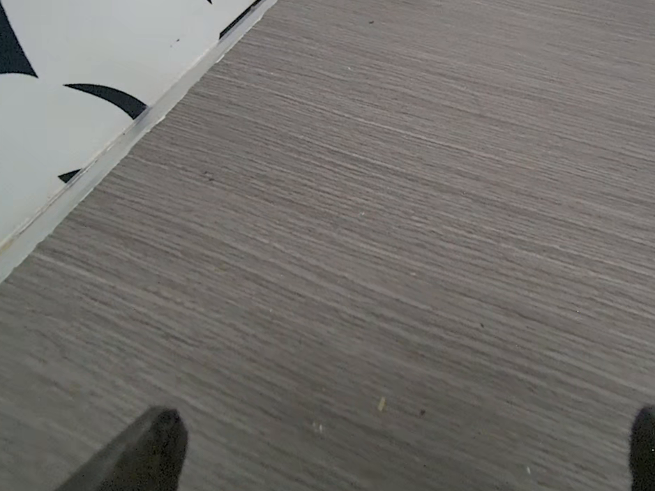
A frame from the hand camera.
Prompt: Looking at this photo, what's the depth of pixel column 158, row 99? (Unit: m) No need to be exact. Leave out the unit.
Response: 0.36

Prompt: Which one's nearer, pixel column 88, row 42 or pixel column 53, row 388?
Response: pixel column 53, row 388

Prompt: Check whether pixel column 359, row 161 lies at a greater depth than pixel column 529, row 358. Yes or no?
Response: yes

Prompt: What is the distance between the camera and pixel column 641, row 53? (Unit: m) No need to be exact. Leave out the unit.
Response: 0.27

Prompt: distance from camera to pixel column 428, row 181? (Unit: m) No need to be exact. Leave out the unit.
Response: 0.23

